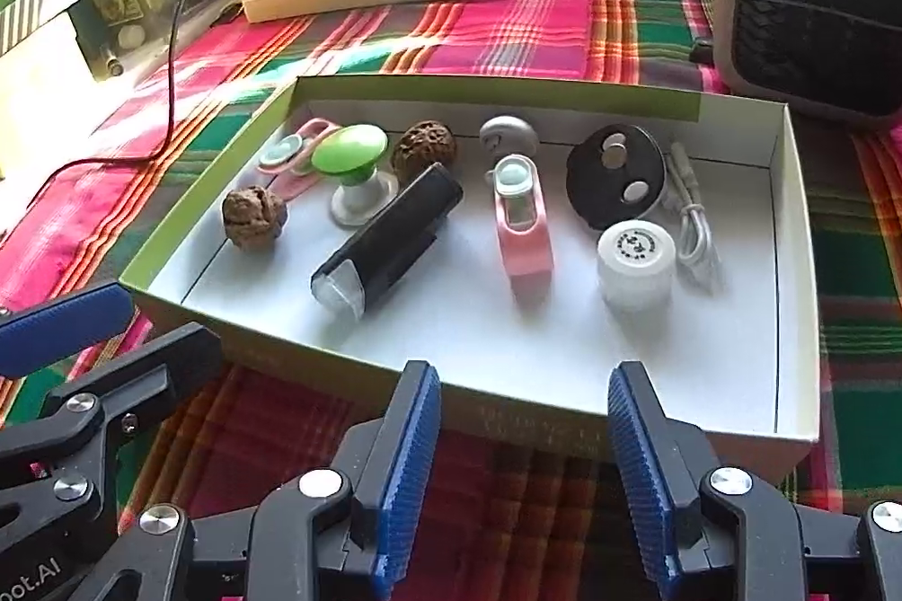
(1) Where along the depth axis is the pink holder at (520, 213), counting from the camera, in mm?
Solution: 203 mm
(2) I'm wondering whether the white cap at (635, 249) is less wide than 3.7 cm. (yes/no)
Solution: yes
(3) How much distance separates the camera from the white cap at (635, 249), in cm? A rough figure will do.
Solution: 18 cm
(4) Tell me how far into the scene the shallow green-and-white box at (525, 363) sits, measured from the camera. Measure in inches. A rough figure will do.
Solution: 7 in
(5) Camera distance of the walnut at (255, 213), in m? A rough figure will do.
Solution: 0.21 m
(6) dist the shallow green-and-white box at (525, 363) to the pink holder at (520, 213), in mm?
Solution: 56 mm
